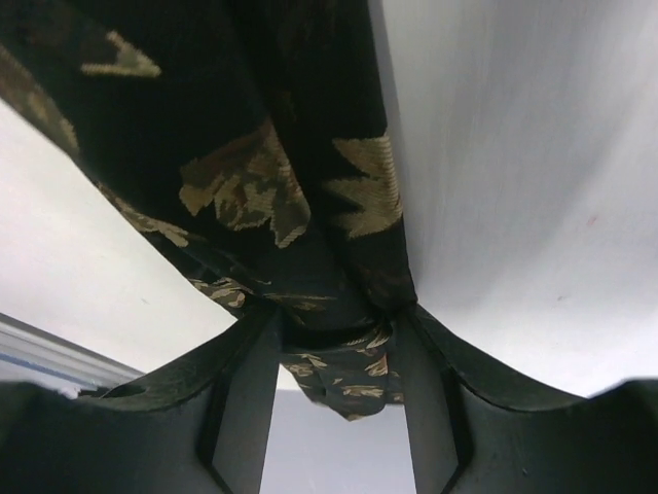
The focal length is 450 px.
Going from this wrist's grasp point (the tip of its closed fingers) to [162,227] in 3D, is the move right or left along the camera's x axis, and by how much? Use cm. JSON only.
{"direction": "left", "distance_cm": 3.7}

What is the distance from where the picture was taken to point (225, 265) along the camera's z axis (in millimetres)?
104

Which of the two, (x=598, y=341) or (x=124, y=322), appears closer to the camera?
(x=598, y=341)

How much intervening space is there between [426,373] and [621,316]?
0.331 feet

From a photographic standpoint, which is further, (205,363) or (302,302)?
(302,302)

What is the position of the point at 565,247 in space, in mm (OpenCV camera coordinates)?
(59, 0, 109)

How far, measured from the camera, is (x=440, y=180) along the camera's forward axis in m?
0.09

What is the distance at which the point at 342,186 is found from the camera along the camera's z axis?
3.33 inches

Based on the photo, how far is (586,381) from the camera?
0.770ft

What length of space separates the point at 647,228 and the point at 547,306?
5.2 centimetres

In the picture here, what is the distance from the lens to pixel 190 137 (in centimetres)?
7.1

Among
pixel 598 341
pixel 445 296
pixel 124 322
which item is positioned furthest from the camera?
pixel 124 322

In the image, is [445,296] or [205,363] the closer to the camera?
[205,363]

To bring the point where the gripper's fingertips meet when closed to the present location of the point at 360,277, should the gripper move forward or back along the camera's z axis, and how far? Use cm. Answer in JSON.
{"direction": "back", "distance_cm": 3.4}

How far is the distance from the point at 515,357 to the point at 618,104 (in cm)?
16.1

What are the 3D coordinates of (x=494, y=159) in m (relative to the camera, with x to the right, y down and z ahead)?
(0.031, -0.016, 0.082)

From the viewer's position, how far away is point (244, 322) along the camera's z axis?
0.11 m

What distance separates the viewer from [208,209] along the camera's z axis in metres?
0.09

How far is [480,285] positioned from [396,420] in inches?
10.07

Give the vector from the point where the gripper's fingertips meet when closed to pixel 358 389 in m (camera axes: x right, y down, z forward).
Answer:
(0.010, 0.043, 0.040)

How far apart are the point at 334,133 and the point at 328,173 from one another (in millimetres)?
10

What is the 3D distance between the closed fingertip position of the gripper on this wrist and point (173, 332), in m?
0.11

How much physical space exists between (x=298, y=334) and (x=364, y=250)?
5.2 centimetres

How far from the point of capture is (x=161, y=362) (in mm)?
292

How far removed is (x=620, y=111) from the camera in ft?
0.23

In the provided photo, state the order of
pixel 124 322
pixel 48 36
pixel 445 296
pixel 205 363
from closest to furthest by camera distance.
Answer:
pixel 48 36 → pixel 205 363 → pixel 445 296 → pixel 124 322

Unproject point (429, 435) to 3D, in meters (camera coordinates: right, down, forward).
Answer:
(0.019, 0.035, 0.083)
